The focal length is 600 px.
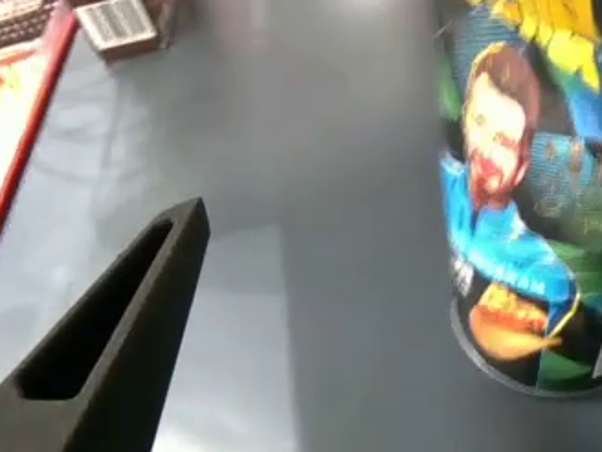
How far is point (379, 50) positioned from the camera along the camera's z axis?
350 millimetres

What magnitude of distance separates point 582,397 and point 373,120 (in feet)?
0.583

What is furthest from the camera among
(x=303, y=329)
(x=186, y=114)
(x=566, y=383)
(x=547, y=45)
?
(x=186, y=114)

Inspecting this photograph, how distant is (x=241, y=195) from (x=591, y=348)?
0.192 metres

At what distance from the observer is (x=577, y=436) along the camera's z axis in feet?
0.606

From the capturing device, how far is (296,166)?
31.0 cm

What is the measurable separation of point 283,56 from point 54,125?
139 mm

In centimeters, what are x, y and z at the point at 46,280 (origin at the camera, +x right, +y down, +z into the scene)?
(-11.2, 2.5, 28.8)

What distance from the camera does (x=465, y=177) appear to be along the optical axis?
14.2 centimetres

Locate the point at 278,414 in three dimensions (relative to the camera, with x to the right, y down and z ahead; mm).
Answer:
(-8, 69, 221)

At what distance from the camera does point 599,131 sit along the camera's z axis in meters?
0.103

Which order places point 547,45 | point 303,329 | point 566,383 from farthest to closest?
point 303,329, point 566,383, point 547,45

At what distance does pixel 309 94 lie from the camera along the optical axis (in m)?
0.343

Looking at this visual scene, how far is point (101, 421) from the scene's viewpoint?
0.081 meters

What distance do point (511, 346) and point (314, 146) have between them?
173 millimetres

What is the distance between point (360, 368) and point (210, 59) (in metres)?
0.241

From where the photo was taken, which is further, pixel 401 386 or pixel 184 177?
pixel 184 177

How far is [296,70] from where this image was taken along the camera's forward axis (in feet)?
1.181

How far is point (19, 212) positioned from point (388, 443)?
0.735ft

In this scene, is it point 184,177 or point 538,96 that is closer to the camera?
point 538,96

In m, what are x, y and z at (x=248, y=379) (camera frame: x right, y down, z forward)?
(-0.019, 0.060, 0.235)

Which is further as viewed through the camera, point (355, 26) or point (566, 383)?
point (355, 26)

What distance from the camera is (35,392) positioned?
83mm
